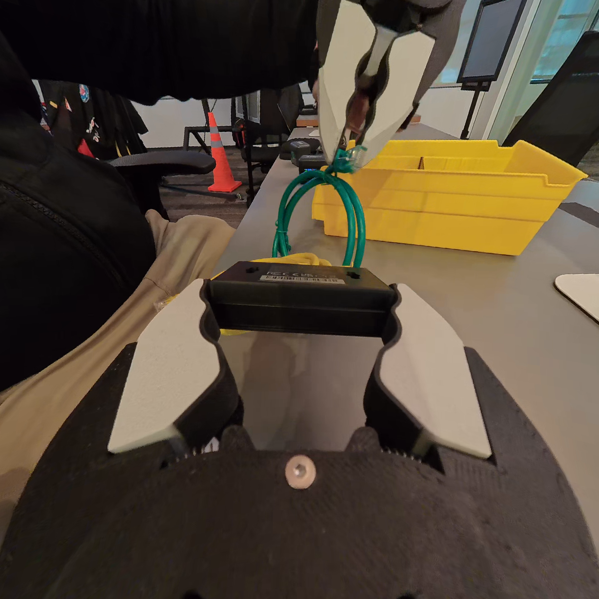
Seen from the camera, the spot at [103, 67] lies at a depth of 29.0 cm.
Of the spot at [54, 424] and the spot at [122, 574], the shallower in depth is the spot at [122, 574].
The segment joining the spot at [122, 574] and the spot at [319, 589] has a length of 2.9 cm.
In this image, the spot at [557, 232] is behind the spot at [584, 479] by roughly 23.5 cm.
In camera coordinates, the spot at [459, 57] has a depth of 373.1 cm.
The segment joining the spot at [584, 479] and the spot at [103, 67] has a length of 56.1 cm.
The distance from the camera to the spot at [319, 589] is 3.7 cm.
